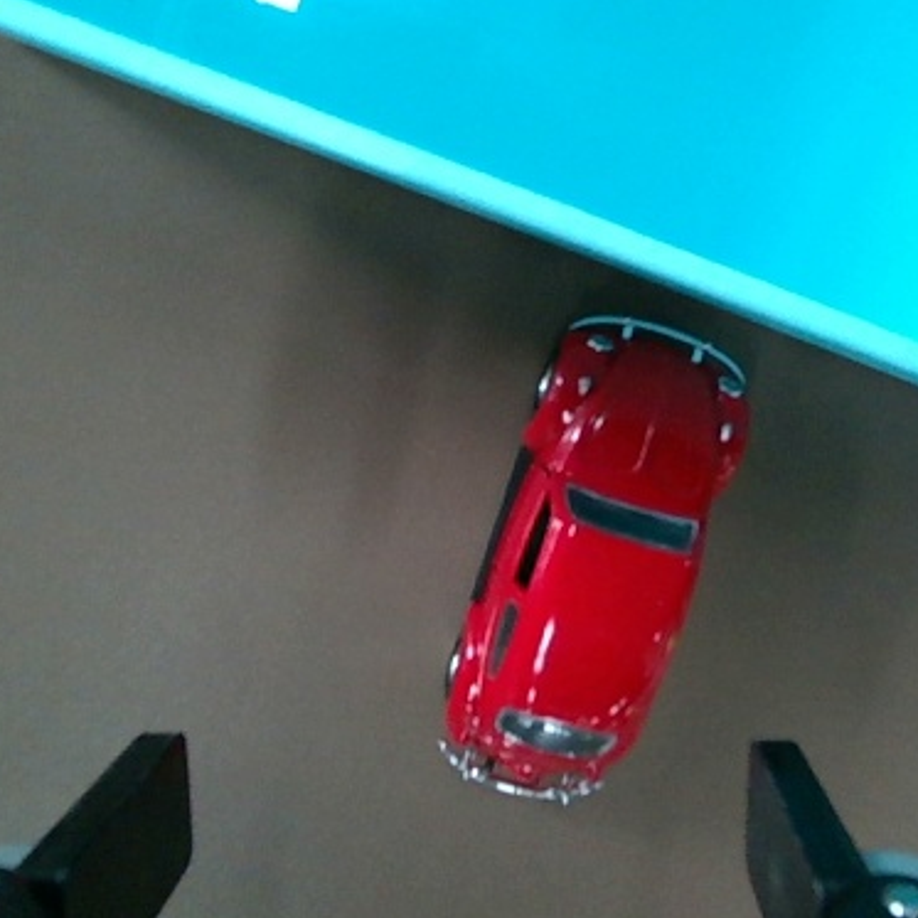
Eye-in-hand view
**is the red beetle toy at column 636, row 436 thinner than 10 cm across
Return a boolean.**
true

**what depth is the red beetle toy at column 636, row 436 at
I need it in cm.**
21.1 cm

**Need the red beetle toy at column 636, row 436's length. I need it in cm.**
11.7 cm

